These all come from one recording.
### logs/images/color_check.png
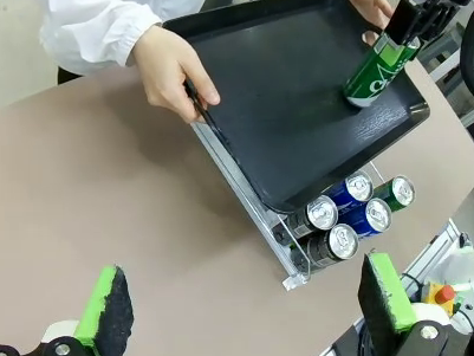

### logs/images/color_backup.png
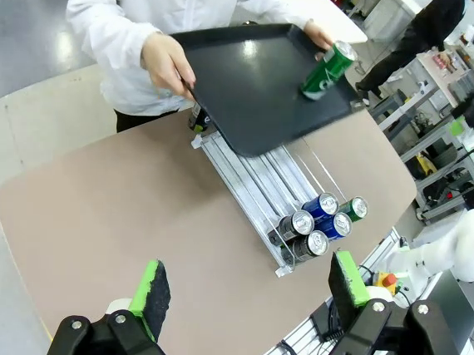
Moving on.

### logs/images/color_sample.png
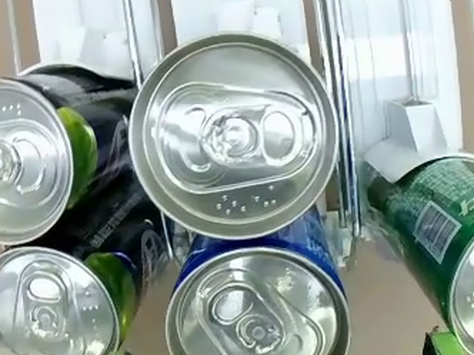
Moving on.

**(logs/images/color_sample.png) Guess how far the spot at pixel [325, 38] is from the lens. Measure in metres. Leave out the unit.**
0.250

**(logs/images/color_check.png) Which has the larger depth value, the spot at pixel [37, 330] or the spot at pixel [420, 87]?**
spot at pixel [420, 87]

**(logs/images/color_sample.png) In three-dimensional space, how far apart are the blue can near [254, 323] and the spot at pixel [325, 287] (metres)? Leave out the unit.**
0.022

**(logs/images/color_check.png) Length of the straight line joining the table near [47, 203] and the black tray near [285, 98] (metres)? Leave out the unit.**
0.374

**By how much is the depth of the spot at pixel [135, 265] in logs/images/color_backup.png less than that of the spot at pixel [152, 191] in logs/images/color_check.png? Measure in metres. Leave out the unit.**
0.088

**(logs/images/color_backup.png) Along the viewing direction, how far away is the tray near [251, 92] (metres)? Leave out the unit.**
0.579

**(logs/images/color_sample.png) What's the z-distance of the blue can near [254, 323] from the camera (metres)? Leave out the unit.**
0.136

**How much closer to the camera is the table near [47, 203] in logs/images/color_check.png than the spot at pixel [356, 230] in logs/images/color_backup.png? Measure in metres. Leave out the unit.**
0.227

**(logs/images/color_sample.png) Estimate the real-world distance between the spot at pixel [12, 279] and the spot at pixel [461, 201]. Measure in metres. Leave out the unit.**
0.146

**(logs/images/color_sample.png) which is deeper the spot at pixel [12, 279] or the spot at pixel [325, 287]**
spot at pixel [12, 279]

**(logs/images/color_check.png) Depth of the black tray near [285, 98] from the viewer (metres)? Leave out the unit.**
0.595

